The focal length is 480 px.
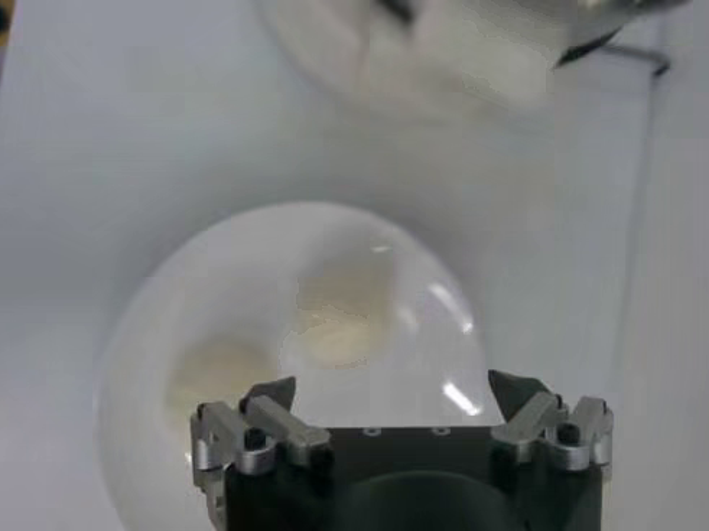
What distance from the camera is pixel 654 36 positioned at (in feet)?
1.707

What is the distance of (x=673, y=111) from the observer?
503 mm

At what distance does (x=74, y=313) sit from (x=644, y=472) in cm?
53.1

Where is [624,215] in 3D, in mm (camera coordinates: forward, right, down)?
(504, 293, -54)

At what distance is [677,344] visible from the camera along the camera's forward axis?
1.478 feet

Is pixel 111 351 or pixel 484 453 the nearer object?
pixel 484 453

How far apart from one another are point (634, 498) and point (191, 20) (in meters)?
0.593

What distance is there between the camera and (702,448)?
0.412 m

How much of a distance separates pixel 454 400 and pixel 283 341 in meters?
0.164

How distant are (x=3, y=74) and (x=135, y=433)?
26.3 centimetres

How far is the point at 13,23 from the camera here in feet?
1.096

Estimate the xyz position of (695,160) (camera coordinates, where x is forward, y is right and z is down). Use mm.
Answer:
(470, 348, -107)

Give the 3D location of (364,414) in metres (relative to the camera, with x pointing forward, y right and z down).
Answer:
(0.406, 0.009, 0.128)

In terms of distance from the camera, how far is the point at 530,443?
150mm

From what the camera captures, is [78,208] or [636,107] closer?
[78,208]

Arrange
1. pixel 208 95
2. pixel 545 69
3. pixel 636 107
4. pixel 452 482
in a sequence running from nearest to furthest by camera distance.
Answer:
pixel 452 482 → pixel 545 69 → pixel 208 95 → pixel 636 107

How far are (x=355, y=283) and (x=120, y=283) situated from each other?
7.01 inches

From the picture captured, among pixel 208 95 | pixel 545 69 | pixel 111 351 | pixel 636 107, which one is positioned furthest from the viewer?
pixel 636 107

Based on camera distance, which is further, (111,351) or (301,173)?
(301,173)

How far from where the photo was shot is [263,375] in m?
0.379

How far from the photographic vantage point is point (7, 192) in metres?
0.331

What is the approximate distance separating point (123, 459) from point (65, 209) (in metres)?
0.181

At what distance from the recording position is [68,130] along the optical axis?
1.124 feet
